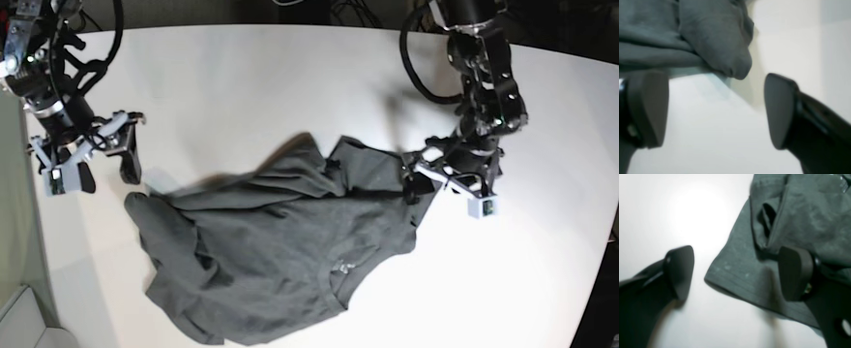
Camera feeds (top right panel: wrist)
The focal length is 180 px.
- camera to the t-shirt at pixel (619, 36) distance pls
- around 24.2 centimeters
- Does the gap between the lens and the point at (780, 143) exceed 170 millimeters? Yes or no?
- no
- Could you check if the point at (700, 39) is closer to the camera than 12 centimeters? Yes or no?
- no
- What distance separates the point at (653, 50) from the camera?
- around 24.8 centimeters
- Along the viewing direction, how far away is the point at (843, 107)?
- around 26.1 centimeters
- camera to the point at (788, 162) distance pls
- around 22.6 centimeters
